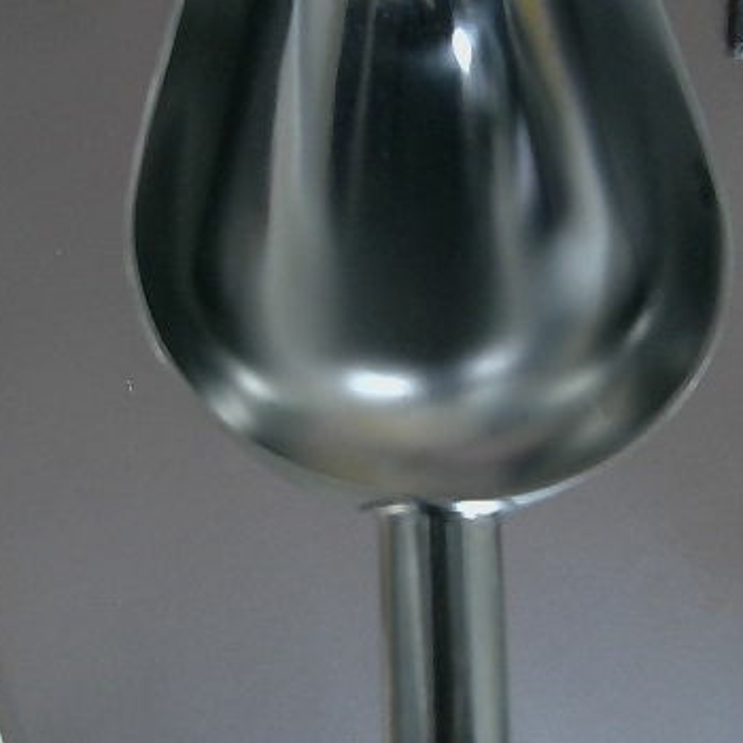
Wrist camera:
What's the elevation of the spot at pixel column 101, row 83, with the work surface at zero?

0 mm.

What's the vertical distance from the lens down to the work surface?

394 mm.

